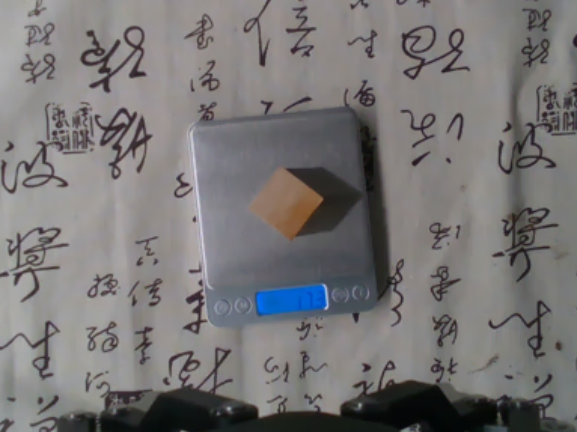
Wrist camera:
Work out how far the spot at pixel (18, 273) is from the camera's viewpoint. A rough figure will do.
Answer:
42 centimetres
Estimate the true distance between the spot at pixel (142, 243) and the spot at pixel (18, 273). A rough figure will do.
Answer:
8 centimetres
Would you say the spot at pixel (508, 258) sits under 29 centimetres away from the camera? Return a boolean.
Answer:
false
